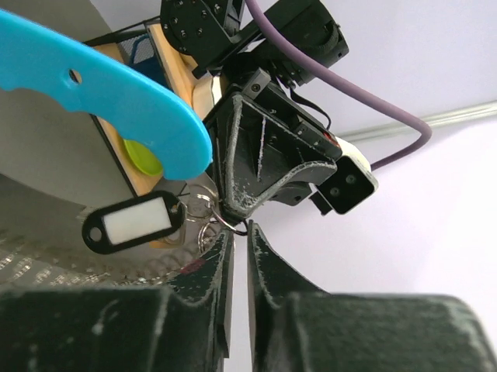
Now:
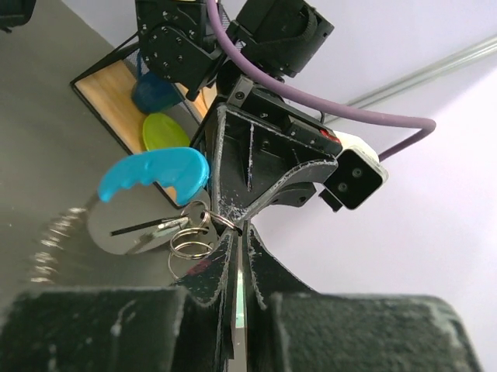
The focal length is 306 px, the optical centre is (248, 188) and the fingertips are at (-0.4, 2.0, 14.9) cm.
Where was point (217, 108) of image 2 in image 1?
[233, 97]
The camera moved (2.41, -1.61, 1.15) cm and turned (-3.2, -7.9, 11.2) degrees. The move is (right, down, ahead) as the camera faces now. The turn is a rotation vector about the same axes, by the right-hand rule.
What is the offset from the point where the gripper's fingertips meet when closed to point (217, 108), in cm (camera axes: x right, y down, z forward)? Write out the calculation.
Same point in image 1: (233, 97)
Lens distortion: small
With the camera's turn undone = (233, 97) rotated by (3.2, 7.9, -11.2) degrees = (256, 79)
Disparity in x = 256 − 217 = 39 px
Pixels from centre = 256 − 248 = 8 px
Depth = (focal length × move right − pixels from centre × move ahead) ÷ disparity = (306 × 2.41 − 8 × 1.15) ÷ 39 = (737.46 − 9.2) ÷ 39 = 728.26 ÷ 39 = 18.7 cm
Right of the camera = (x − centre x) × depth ÷ focal length = (217 − 248) × 18.7 ÷ 306 = -1.9 cm
Down from the camera = (y − centre y) × depth ÷ focal length = (108 − 188) × 18.7 ÷ 306 = -4.9 cm
From the fingertips = (right, down, depth) − fingertips = (-1.9, -4.9, 18.7) − (-0.4, 2.0, 14.9) = (-1.5, -6.9, 3.8) cm
If I closed now, would that point be between the fingertips? no
